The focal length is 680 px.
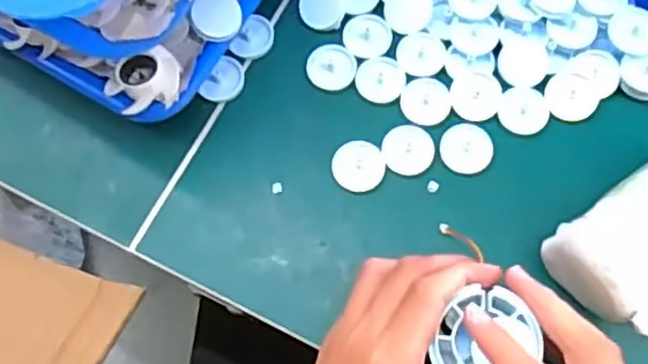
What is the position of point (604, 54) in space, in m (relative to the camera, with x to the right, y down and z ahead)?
(0.176, -0.080, 0.418)

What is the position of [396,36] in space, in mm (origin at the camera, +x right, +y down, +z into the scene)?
(47, -94, 438)

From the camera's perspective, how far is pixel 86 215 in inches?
16.53

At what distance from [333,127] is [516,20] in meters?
0.14

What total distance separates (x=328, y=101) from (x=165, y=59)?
10.1 cm

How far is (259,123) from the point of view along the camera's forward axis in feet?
1.42

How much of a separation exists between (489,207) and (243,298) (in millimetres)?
156

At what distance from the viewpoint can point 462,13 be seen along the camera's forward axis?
430 millimetres

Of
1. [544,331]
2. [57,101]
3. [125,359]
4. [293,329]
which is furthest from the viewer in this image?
[125,359]

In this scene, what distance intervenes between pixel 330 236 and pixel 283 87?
10.2 cm

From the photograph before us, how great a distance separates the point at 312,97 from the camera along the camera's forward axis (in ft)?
1.42

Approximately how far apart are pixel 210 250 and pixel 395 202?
0.11 m

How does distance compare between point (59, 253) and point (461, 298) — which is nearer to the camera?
point (461, 298)

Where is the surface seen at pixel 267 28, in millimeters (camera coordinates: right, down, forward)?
(-37, -100, 446)

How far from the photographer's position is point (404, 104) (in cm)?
42.3

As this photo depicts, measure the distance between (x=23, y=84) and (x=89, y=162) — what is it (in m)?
0.07

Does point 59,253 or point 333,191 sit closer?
point 333,191

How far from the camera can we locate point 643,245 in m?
0.34

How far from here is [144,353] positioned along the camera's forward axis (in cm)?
109.3

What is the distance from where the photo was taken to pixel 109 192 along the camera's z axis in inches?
16.61

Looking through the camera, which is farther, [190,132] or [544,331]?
[190,132]

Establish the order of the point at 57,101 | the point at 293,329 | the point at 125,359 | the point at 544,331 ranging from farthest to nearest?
the point at 125,359
the point at 57,101
the point at 293,329
the point at 544,331

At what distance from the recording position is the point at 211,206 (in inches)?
16.39
